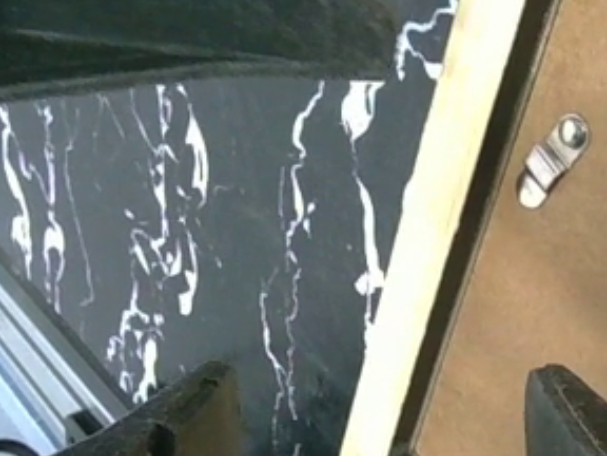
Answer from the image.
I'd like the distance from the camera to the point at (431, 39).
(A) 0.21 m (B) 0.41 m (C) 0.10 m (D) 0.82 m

(A) 0.21 m

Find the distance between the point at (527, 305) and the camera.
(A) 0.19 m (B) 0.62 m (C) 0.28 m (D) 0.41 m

(A) 0.19 m

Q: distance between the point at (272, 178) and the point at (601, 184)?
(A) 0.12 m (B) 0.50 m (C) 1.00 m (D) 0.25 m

(A) 0.12 m

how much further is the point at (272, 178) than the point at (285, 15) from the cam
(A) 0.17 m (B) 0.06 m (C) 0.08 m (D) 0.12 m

(D) 0.12 m

